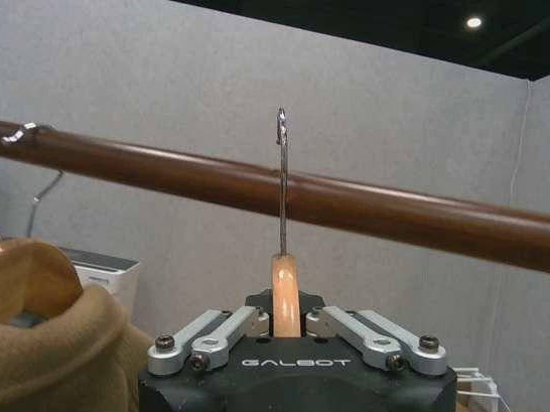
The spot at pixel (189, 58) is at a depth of 31.9 inches.
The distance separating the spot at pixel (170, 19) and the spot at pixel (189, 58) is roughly 4.2 inches.
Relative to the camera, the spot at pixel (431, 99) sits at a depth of 34.0 inches.
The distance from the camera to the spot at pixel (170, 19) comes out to 31.8 inches.
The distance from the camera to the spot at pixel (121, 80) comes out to 31.5 inches.
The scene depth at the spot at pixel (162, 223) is 32.3 inches.
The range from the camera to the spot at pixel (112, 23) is 31.3 inches.
